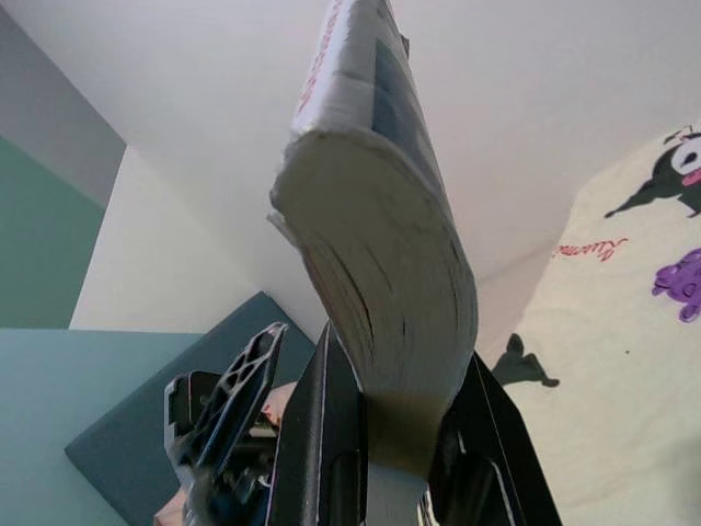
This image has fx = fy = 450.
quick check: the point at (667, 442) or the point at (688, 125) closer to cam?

The point at (667, 442).

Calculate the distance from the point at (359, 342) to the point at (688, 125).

94.6 cm.

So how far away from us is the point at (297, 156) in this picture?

5.9 cm.

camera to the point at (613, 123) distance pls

82.1 cm.

